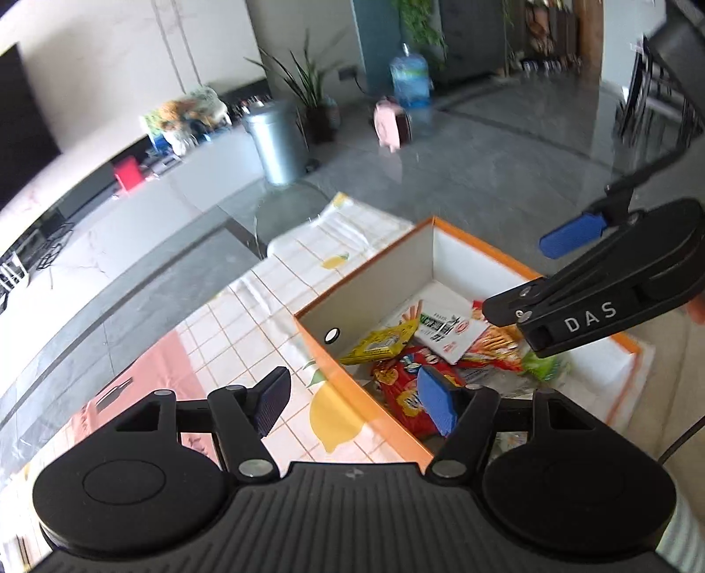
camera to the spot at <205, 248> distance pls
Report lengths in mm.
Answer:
1342 mm
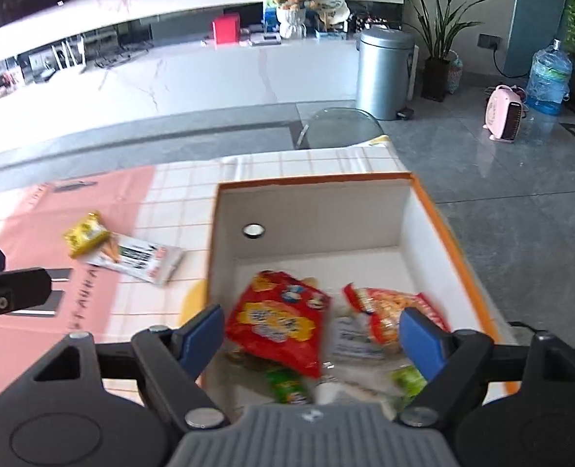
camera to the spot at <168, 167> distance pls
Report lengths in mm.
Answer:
608 mm
